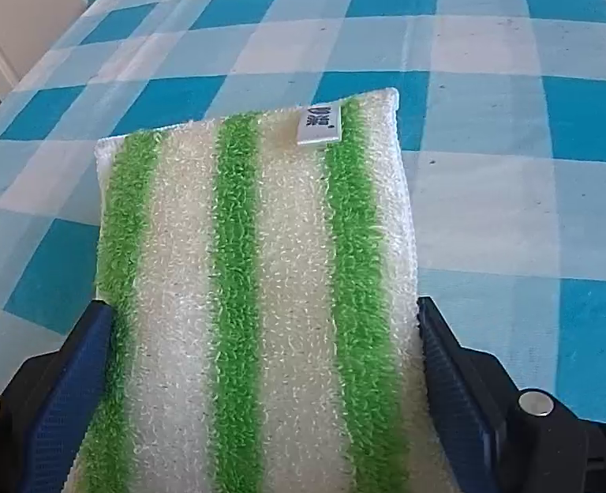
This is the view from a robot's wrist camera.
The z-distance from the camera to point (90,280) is 19.8 cm.
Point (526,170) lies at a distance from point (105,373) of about 16.6 cm.
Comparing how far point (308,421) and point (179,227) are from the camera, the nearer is point (308,421).
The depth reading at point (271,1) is 30.8 cm.
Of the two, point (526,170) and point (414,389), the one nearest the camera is point (414,389).
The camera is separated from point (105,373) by 10.4 cm.
